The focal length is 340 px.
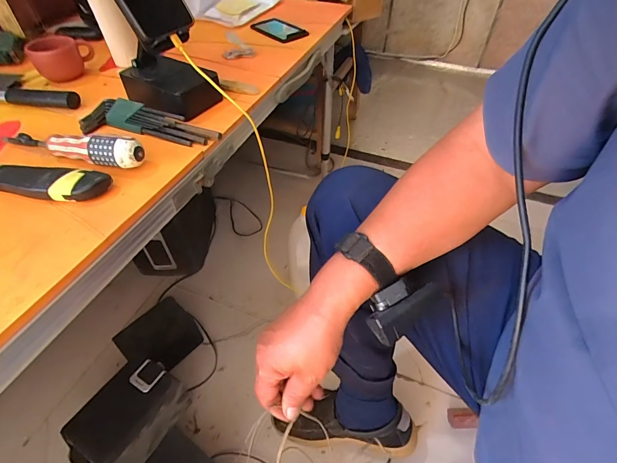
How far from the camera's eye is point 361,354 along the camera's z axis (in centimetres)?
51.9

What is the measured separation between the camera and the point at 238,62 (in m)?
0.57

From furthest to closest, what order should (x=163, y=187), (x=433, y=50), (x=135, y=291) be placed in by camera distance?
(x=433, y=50)
(x=135, y=291)
(x=163, y=187)

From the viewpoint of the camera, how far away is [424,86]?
1621mm

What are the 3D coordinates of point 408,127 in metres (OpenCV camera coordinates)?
(0.424, -0.437, 1.441)

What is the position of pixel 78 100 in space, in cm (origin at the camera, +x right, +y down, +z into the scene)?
(-31.3, -17.8, 46.5)

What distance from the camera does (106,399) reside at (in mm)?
523

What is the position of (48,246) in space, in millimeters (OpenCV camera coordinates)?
(-231, 13, 303)

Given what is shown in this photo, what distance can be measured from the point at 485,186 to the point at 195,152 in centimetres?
31.3

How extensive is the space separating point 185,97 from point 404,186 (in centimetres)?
30.3

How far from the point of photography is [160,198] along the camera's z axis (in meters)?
0.36

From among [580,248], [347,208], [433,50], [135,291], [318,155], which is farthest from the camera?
[433,50]

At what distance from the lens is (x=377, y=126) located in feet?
4.78

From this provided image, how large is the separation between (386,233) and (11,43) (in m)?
0.67

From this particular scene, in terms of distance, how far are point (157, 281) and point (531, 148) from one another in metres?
0.89

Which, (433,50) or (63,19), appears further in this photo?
(433,50)

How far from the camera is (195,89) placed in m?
0.43

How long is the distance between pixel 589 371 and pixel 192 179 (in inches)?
14.95

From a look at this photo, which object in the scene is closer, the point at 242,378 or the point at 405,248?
the point at 405,248

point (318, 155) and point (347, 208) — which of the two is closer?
point (347, 208)

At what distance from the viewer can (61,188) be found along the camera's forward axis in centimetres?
32.8

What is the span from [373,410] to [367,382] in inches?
2.69

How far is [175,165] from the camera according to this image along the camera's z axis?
1.270 feet
